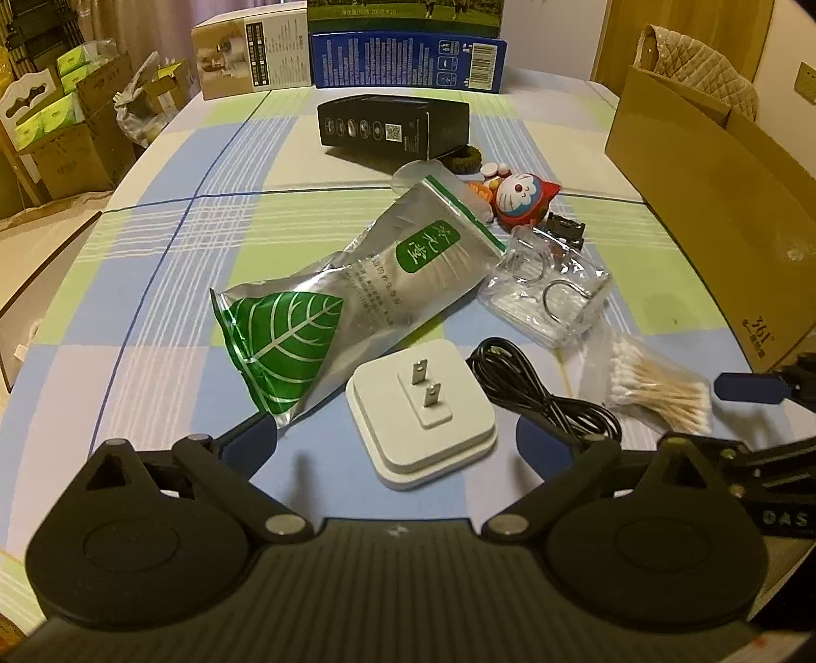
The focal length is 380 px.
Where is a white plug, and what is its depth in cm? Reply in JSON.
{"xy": [423, 415], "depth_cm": 16.0}
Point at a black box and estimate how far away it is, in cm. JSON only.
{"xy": [383, 125], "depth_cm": 29.2}
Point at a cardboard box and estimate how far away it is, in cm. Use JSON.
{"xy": [256, 49], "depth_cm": 41.0}
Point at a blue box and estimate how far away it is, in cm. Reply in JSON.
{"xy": [344, 58], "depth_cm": 43.2}
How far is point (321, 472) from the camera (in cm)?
17.2
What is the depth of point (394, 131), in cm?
28.8
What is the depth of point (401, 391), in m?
0.17
